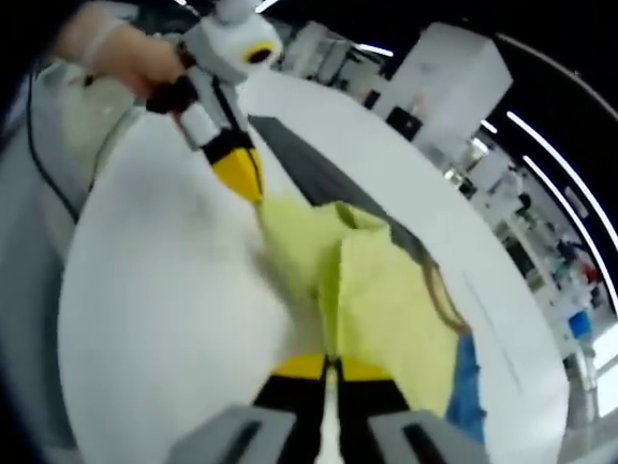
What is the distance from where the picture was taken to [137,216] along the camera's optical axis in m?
0.184

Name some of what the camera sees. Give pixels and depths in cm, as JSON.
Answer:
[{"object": "garment", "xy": [377, 293], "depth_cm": 23.3}]

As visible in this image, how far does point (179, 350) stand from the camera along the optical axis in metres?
0.127

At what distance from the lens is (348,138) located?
630mm

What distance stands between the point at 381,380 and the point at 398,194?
466mm

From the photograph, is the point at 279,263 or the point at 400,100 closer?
the point at 279,263

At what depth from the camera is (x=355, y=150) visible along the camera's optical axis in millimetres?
566

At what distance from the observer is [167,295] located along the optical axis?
0.150 metres

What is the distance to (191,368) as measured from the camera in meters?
0.121

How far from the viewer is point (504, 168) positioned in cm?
156.3

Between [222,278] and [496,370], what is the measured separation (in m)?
0.424

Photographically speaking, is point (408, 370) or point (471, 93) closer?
point (408, 370)

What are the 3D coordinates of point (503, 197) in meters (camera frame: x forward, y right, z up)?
(1.637, 1.957, 0.407)

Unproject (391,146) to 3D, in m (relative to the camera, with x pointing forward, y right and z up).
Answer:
(0.827, 0.326, 0.353)

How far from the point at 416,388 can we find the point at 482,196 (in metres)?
2.320

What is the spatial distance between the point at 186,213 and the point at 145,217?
4.7 centimetres

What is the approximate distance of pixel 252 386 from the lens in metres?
0.131

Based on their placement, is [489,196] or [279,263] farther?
[489,196]
